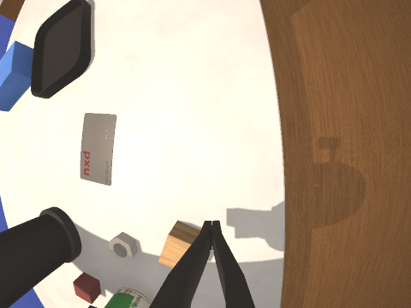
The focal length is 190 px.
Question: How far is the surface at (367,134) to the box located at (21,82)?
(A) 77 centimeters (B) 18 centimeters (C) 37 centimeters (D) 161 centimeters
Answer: D

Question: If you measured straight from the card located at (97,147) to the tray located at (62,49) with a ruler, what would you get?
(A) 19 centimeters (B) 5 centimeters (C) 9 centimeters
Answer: A

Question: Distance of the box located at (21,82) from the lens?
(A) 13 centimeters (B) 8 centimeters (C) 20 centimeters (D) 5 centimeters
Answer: C

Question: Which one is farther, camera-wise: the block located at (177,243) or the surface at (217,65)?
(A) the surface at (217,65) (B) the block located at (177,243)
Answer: A

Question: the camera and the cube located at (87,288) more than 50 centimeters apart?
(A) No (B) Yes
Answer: A

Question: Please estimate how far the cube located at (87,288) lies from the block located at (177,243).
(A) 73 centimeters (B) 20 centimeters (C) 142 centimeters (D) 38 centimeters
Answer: B

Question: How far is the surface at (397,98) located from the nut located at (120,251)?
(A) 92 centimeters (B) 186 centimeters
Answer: B

